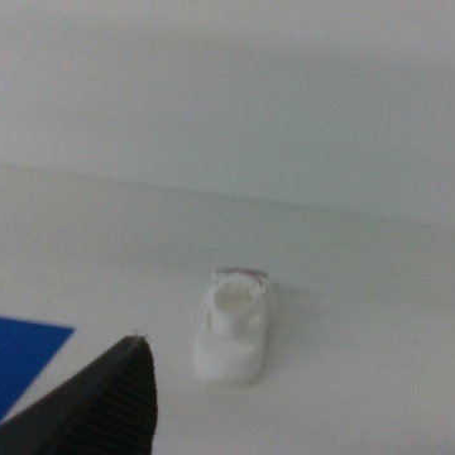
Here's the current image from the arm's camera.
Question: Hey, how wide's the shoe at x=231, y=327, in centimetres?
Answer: 4.6 centimetres

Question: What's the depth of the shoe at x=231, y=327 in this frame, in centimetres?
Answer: 37.3 centimetres

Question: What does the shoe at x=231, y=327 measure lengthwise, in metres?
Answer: 0.082 metres

